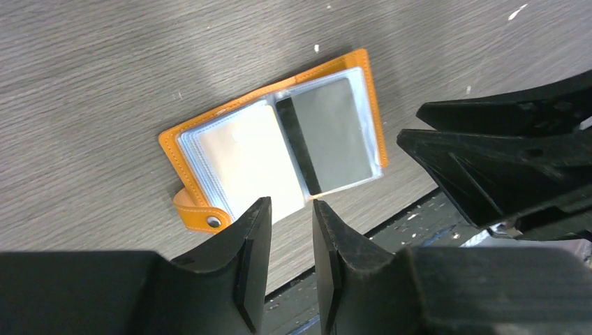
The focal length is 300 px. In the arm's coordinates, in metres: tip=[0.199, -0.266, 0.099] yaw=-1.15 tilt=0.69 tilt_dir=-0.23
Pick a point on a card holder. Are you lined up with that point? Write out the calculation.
Card holder: at (206, 202)
Going straight down, the gripper lands at: (243, 163)
Gap right in the image ≈ -0.029 m
Gap up in the image ≈ -0.023 m
Image right, in the arm's axes = (cos(yaw), sin(yaw)) = (cos(-1.15), sin(-1.15)) = (0.408, -0.913)
Image up, in the arm's axes = (-sin(yaw), cos(yaw)) = (0.913, 0.408)
Move = gap right * image right + gap up * image up = -0.029 * (0.408, -0.913) + (-0.023) * (0.913, 0.408) = (-0.033, 0.017) m
New position = tip + move = (0.199, -0.266) + (-0.033, 0.017) = (0.166, -0.249) m
Length of the move = sqrt((-0.033)^2 + 0.017^2) = 0.037 m
Lined up (within 0.02 m)? 0.037 >= 0.02, so no
